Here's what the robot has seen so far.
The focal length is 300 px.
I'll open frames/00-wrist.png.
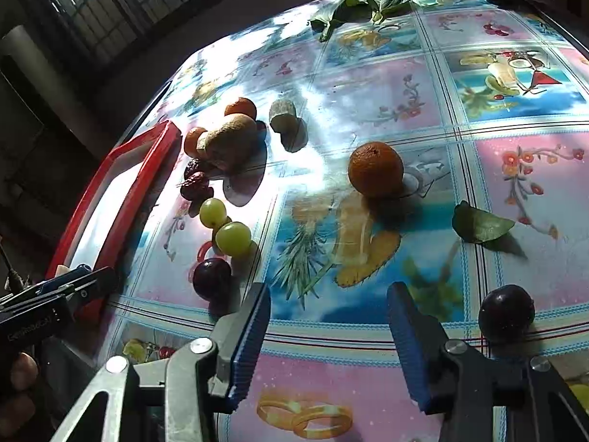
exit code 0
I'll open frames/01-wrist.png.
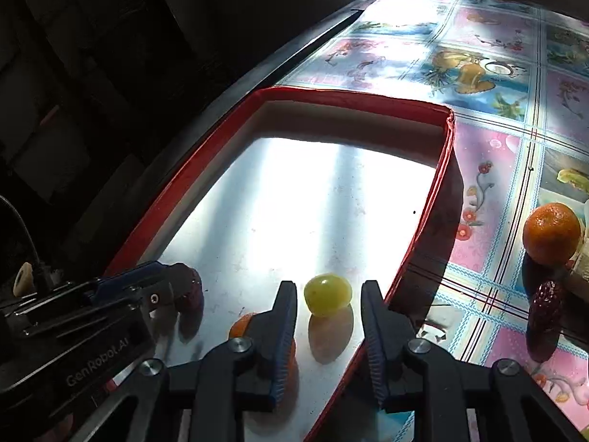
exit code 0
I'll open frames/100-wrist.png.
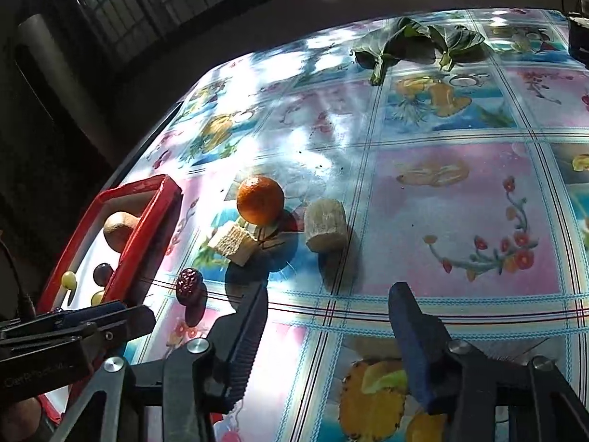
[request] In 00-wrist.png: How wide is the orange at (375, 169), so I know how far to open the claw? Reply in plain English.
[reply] Approximately 36 millimeters.
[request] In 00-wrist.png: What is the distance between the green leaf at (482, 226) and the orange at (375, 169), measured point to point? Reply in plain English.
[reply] My estimate is 73 millimeters.
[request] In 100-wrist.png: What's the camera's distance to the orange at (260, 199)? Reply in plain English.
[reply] 210 millimeters, roughly.
